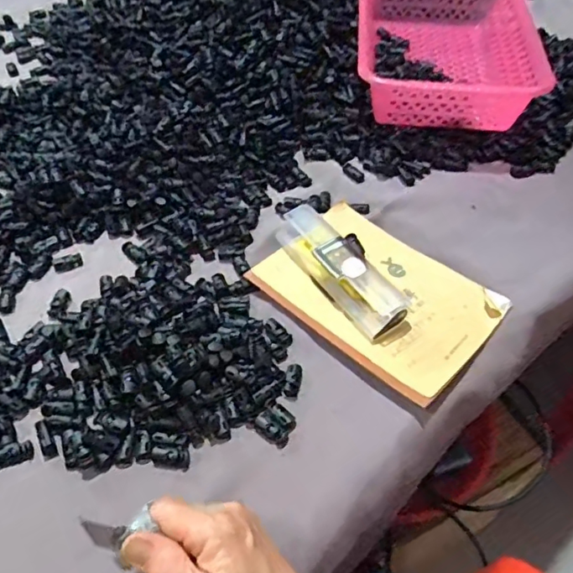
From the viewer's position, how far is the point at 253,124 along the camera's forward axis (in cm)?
64.3

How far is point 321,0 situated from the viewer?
73.0 centimetres

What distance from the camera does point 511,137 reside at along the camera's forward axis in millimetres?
635

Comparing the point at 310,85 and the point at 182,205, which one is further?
the point at 310,85

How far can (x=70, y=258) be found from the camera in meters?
0.545

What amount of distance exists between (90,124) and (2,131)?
106mm

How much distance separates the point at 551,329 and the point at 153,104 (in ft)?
1.667

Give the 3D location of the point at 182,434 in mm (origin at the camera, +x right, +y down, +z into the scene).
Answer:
(-81, 114, 421)

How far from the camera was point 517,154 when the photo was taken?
62.4cm

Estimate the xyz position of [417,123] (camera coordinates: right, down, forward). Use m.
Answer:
(0.157, -0.195, 0.636)

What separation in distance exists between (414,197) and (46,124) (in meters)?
0.465

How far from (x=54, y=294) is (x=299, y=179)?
291 millimetres

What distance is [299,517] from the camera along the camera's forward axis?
39.0 cm

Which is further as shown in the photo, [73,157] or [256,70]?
[256,70]

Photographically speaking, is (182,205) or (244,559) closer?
(244,559)

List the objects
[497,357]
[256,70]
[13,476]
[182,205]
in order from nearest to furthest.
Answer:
[13,476]
[497,357]
[182,205]
[256,70]

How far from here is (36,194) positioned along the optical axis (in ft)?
1.877

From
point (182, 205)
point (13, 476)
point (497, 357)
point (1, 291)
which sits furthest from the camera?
point (182, 205)

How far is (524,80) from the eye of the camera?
624 mm

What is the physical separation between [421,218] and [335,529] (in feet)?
1.119

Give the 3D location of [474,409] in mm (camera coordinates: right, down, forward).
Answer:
(162, 106, 460)

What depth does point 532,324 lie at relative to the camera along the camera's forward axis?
1.575 ft

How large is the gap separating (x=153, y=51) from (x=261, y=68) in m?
0.168
